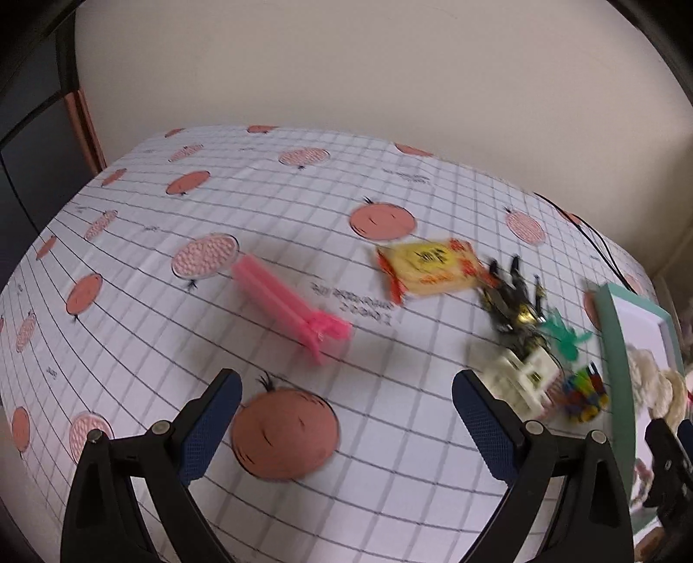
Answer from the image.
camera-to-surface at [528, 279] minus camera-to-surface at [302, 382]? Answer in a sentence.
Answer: The surface at [528, 279] is 0.060 m farther back.
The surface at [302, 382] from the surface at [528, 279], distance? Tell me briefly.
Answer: Best guess: 0.231 m.
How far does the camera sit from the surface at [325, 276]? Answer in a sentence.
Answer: I'd estimate 0.213 m.
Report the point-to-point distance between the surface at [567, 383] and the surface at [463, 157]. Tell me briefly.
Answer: 0.382 m or so.
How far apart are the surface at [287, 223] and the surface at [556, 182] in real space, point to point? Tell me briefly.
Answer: Around 0.445 m, point to point.
